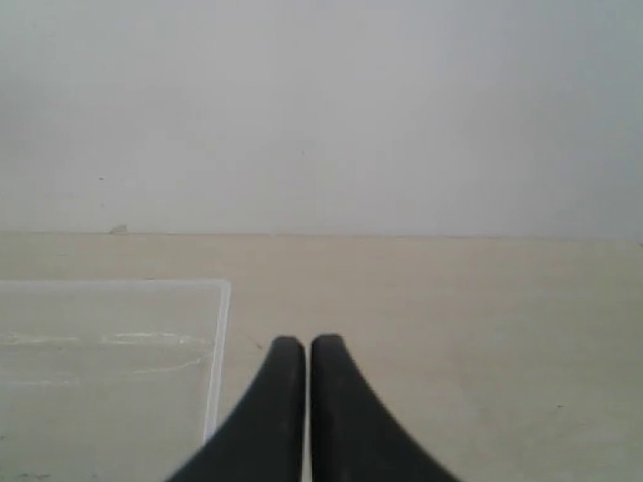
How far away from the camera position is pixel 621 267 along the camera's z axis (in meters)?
0.64

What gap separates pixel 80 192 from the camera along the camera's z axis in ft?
2.17

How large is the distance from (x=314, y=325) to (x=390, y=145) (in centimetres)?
21.4

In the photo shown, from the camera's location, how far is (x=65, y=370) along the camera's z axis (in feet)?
1.54

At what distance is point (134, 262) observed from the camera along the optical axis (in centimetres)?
62.8

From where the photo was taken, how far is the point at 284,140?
630mm

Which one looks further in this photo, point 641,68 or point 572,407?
point 641,68

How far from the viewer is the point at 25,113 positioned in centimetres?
61.9

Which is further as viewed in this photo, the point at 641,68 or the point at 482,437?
the point at 641,68

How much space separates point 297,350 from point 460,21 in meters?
0.53

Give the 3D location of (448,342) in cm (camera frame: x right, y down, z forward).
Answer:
(10.4, 8.3, 51.1)

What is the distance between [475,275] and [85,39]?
0.44 metres

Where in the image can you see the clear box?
(216, 314)

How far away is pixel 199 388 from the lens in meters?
0.45

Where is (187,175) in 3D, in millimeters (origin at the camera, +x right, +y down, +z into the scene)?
(-142, -70, 651)

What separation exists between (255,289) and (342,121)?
0.19 m

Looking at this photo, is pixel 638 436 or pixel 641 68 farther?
pixel 641 68

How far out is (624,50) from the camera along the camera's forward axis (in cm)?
58.5
